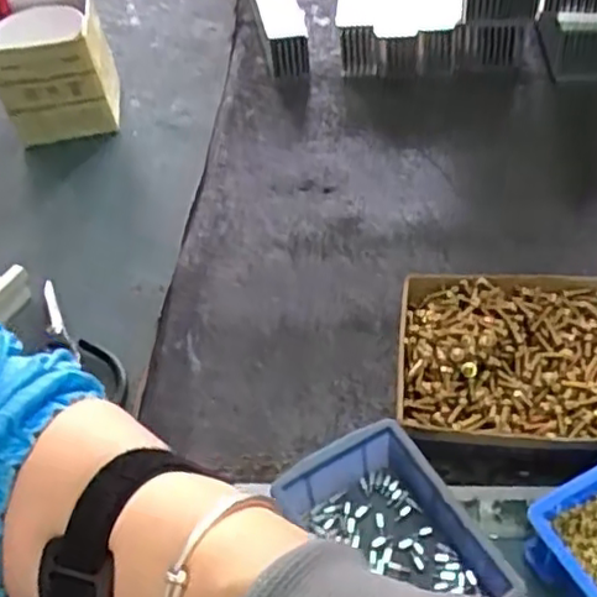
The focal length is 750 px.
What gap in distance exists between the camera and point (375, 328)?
2.025ft

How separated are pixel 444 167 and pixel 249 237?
211mm

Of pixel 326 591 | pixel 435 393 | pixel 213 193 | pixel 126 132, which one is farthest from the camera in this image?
pixel 126 132

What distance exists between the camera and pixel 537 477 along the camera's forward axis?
51.1cm

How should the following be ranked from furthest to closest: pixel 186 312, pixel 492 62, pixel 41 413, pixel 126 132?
1. pixel 492 62
2. pixel 126 132
3. pixel 186 312
4. pixel 41 413

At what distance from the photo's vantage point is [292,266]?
661 millimetres

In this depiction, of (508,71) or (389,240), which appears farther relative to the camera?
(508,71)

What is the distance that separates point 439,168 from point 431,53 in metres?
0.170

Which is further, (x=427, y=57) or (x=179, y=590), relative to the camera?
(x=427, y=57)

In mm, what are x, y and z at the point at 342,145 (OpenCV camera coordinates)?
(47, -158, 779)

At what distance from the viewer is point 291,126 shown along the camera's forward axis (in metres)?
0.819

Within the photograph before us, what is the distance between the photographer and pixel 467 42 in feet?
2.878

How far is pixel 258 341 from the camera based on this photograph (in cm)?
61.7

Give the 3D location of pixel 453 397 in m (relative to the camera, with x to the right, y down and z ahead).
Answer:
(0.109, 0.070, 0.519)

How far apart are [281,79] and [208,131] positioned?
0.390ft

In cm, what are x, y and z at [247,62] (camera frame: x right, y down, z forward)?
(-5.9, -28.1, 91.3)

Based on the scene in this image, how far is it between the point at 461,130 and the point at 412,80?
80 mm

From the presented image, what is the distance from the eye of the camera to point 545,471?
1.669ft

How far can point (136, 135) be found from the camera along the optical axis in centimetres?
82.7

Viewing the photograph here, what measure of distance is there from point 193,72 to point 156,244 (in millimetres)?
274

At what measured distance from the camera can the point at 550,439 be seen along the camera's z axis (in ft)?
1.601

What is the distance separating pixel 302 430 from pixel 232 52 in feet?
1.744
